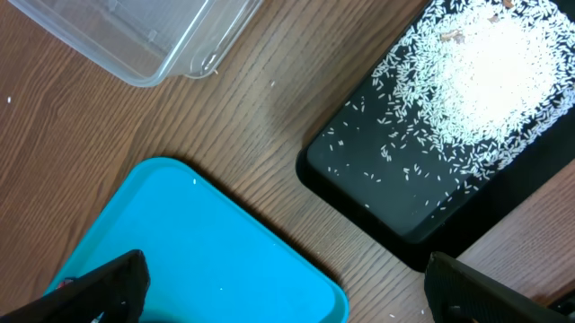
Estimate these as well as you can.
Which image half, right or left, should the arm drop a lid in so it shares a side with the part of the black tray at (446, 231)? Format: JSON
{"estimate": "right"}

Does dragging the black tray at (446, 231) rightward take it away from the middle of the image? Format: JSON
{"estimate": "yes"}

